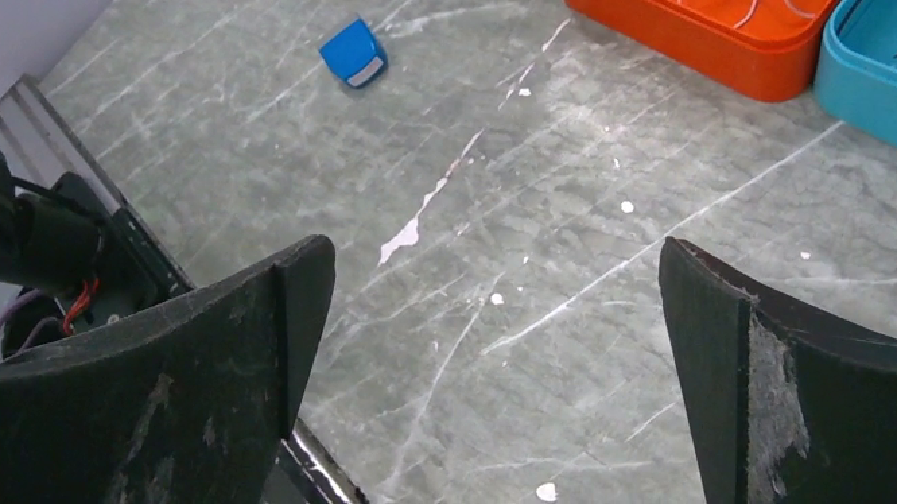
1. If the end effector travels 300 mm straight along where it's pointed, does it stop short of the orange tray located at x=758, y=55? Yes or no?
no
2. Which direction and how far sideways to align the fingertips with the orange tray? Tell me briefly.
130 mm to the right, roughly.
